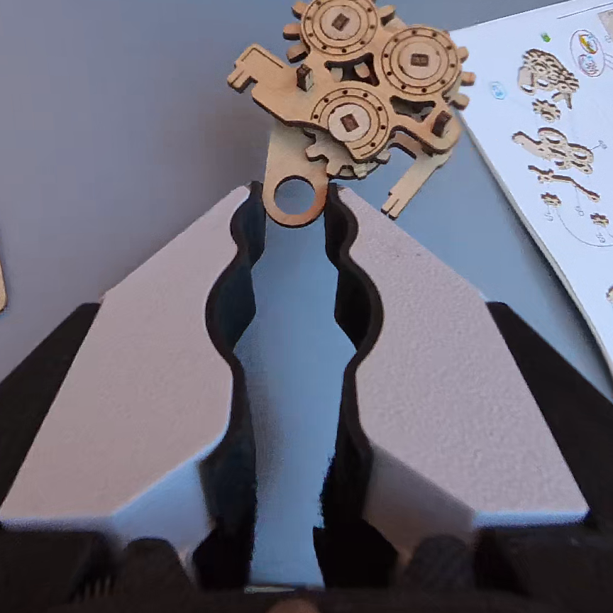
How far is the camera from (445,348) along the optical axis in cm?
8.8

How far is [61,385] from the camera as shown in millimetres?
82

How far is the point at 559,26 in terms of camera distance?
23.5 cm

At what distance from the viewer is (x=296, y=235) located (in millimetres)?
171

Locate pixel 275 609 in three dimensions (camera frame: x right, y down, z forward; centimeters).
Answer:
(-0.3, 2.7, 5.6)

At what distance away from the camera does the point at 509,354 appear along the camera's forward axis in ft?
0.283

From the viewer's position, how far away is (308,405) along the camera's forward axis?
0.536ft

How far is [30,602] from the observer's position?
2.37 inches

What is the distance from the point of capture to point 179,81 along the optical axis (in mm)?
166

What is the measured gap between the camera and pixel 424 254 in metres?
0.107
